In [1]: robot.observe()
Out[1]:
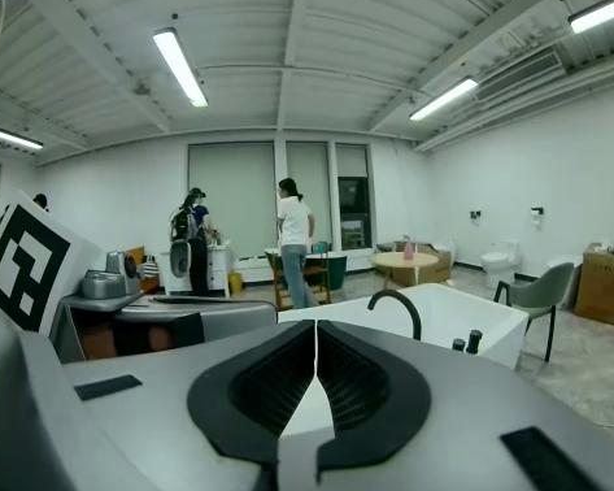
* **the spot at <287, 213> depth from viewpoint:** 196 cm
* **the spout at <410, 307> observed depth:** 50 cm
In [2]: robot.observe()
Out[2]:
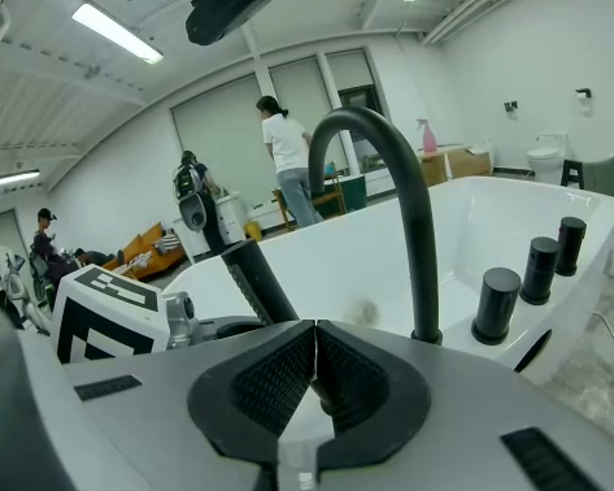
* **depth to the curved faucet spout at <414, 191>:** 13 cm
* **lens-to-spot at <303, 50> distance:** 209 cm
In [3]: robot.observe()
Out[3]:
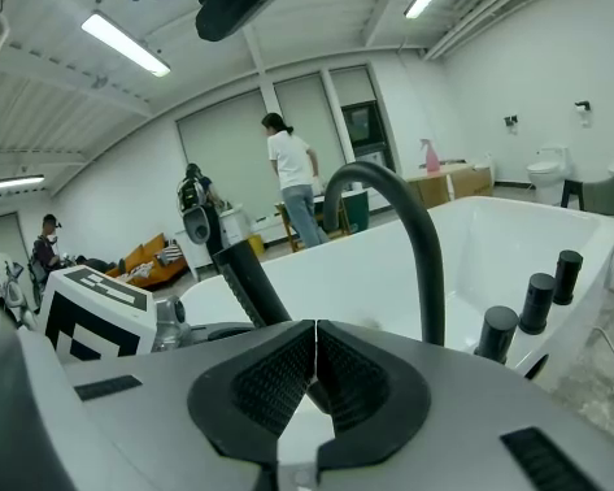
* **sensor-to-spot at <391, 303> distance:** 84 cm
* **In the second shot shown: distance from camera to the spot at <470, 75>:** 179 cm
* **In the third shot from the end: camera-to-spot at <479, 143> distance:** 232 cm
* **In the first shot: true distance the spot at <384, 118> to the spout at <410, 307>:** 315 cm
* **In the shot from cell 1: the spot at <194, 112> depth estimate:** 237 cm
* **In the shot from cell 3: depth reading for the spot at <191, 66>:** 176 cm
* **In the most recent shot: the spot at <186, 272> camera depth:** 304 cm
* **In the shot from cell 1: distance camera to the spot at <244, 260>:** 317 cm
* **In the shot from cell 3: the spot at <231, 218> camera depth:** 251 cm
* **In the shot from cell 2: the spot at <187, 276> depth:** 78 cm
